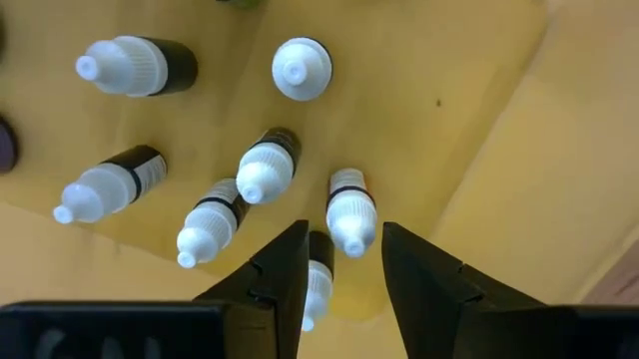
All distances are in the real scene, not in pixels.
Euclidean distance the spot at pixel (470, 95) to the spot at pixel (324, 137) ... 0.060 m
the spot at pixel (597, 290) → the spot at pixel (47, 65) length ... 0.266 m
the spot at pixel (324, 137) depth ... 0.135 m
estimated 3D distance, the spot at pixel (477, 158) to the spot at pixel (568, 148) ... 0.037 m
camera range to the spot at pixel (470, 95) ... 0.126 m
the spot at pixel (47, 65)/the spot at pixel (597, 290) farther from lens ... The spot at pixel (597, 290)
the spot at pixel (477, 158) depth (from camera) ... 0.135 m
sensor-to-spot at pixel (622, 156) distance ... 0.132 m
